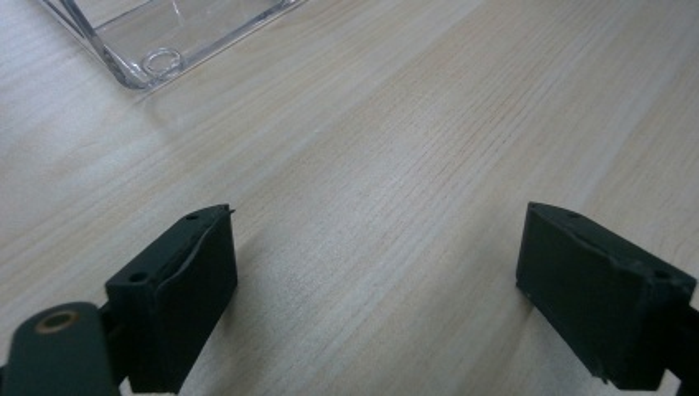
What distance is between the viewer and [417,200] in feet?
0.392

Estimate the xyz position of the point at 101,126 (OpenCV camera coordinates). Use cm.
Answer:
(-9.4, -2.7, 13.4)

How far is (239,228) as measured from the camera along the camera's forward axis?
0.114 m

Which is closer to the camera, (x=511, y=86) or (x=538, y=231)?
(x=538, y=231)

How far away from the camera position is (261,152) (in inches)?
5.06

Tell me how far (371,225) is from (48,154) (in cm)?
11.8

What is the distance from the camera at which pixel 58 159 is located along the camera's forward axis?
4.98 inches

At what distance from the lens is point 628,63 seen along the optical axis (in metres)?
0.153

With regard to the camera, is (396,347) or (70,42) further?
(70,42)

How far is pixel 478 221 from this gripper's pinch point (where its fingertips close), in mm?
32

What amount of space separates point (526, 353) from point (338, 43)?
13.6cm

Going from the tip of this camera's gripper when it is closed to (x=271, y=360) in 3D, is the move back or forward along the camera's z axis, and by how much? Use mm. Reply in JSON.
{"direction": "back", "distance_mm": 18}

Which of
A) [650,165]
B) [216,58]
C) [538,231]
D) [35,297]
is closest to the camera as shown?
[538,231]

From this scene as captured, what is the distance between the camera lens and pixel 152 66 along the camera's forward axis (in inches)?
5.87

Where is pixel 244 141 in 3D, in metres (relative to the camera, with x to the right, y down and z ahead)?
(-0.038, -0.021, 0.131)

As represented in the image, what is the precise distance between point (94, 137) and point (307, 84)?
0.268ft

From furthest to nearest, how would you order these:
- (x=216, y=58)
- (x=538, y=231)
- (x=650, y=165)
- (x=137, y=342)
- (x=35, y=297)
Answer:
(x=216, y=58) → (x=650, y=165) → (x=35, y=297) → (x=538, y=231) → (x=137, y=342)

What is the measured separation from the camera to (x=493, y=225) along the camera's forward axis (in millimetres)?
115

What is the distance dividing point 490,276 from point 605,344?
4.3 cm

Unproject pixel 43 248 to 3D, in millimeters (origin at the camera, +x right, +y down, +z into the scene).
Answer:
(-95, 15, 110)

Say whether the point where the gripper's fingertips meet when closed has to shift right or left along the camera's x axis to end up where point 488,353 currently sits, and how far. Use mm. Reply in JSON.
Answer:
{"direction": "right", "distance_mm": 28}

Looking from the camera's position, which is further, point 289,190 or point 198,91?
point 198,91

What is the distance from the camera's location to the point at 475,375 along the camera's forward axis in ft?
0.308

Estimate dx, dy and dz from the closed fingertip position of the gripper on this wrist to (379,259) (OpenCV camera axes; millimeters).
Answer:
(0, 11, -4)

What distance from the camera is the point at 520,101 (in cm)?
14.1

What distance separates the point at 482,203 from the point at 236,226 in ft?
0.265

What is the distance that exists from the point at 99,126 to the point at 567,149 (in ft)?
0.573
